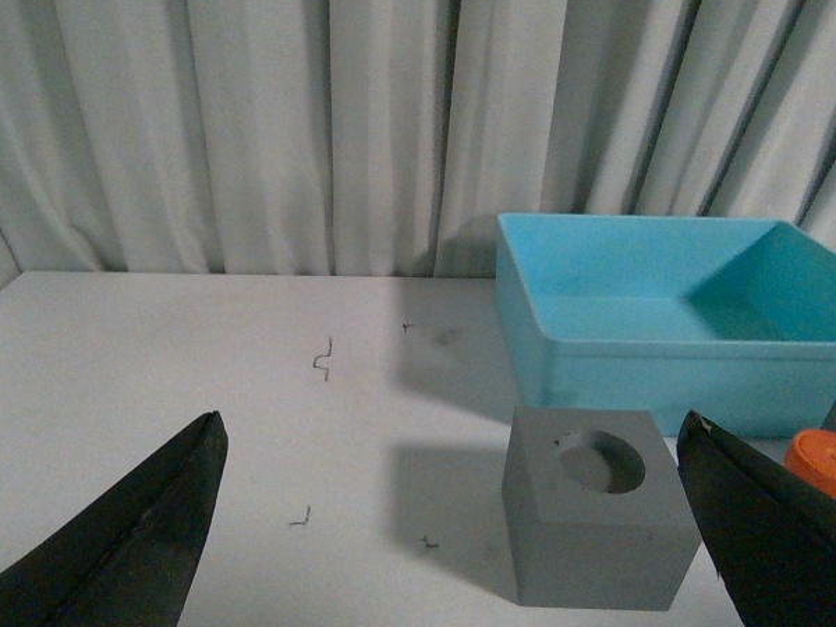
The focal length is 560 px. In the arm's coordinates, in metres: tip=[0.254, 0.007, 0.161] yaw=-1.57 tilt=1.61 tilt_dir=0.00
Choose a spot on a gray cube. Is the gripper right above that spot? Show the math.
Gray cube: pixel (598, 523)
Where the gripper would land: below the picture
Error right in the picture ≈ 0.107 m
Error up in the picture ≈ 0.121 m
Picture right, in the arm's axes = (cos(yaw), sin(yaw)) = (cos(-1.57), sin(-1.57)) = (0.001, -1.000)
Picture up, in the arm's axes = (-sin(yaw), cos(yaw)) = (1.000, 0.001)
Move = error right × picture right + error up × picture up = 0.107 × (0.001, -1.000) + 0.121 × (1.000, 0.001) = (0.121, -0.107) m
Goal = tip + move = (0.254, 0.007) + (0.121, -0.107) = (0.375, -0.100) m
Length of the move = √(0.121² + (-0.107)²) = 0.162 m
Lined up (within 0.02 m)? 0.162 ≥ 0.02, so no
